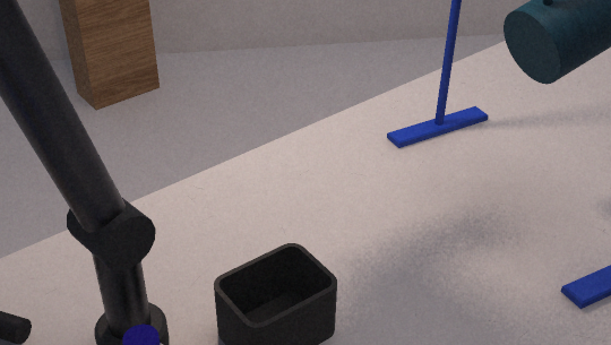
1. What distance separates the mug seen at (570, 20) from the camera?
About 76.6 cm.
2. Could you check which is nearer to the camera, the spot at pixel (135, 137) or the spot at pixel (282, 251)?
The spot at pixel (282, 251).
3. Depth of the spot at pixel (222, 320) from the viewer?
About 72.8 cm.
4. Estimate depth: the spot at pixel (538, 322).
About 77.9 cm.
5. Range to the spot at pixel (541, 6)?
About 77.8 cm.
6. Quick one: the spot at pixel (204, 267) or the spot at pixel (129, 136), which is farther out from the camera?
The spot at pixel (129, 136).
